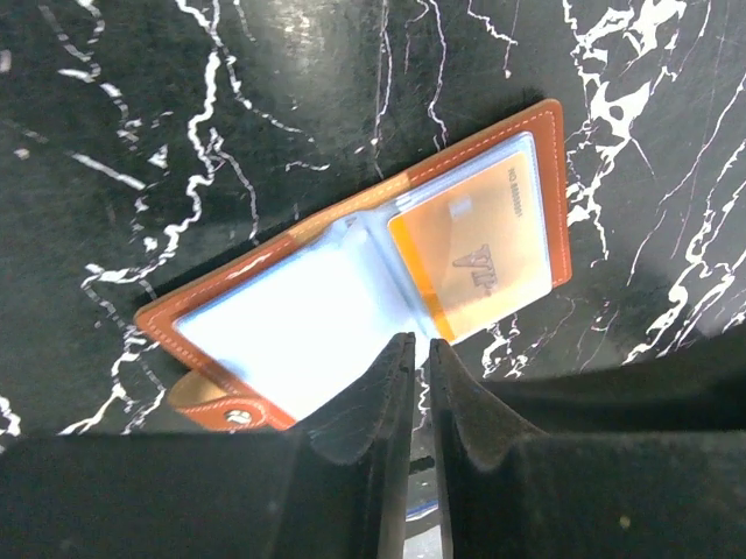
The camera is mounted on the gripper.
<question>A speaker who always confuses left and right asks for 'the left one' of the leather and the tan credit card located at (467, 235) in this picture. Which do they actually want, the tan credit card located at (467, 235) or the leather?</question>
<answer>the tan credit card</answer>
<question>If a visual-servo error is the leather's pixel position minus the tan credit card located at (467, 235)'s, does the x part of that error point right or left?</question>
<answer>left</answer>
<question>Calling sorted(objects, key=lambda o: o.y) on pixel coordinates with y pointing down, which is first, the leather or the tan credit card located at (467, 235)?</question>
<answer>the tan credit card</answer>
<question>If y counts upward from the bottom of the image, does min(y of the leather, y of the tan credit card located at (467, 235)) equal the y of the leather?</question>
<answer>yes</answer>
